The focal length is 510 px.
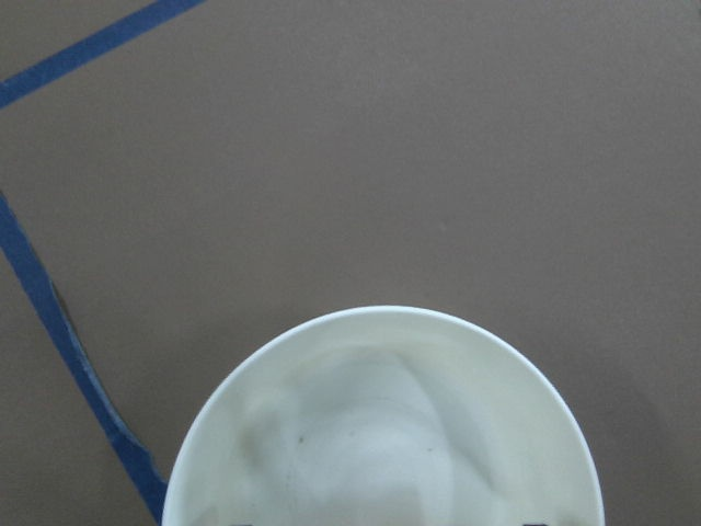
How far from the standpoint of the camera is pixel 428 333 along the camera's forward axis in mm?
175

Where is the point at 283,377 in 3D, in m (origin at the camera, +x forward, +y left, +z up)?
(0.175, 0.023, -0.038)

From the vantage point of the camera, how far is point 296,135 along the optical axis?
20.3 centimetres

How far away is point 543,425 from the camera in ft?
0.551

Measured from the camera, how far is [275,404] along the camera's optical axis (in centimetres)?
17.7

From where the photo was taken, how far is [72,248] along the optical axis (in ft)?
0.628

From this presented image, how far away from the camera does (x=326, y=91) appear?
0.677 feet

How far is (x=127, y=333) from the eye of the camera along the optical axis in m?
0.188

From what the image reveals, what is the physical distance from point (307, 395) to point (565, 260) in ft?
0.372

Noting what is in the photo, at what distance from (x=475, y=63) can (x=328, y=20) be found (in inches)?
2.51

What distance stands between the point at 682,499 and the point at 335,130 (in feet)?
0.637

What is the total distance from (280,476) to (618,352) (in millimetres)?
136

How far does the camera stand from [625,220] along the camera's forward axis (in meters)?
0.206

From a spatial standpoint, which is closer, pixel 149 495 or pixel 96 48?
pixel 149 495

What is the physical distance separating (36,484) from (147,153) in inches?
4.98

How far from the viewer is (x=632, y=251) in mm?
204

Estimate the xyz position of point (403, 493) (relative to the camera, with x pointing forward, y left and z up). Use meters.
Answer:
(0.183, -0.019, -0.082)

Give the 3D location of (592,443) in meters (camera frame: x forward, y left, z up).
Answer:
(0.193, -0.091, -0.067)

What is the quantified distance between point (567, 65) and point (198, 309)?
181 mm

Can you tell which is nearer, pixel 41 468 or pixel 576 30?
pixel 41 468
